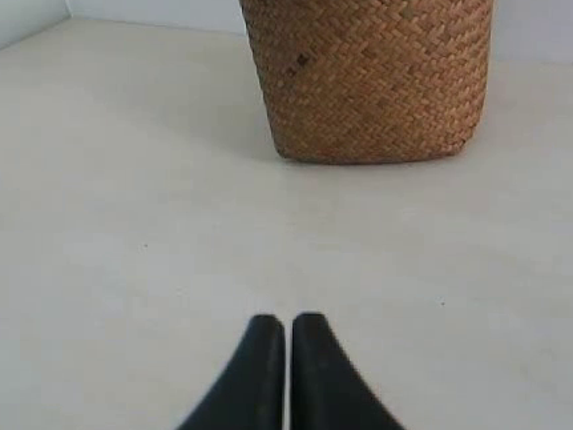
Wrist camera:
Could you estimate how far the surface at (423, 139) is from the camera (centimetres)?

about 52.6 centimetres

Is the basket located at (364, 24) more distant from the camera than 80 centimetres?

no

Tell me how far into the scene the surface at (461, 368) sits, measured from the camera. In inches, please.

about 14.4 inches

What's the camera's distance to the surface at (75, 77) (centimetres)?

about 88.5 centimetres

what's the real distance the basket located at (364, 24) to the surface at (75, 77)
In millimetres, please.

about 543 millimetres

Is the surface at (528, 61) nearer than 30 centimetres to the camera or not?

no

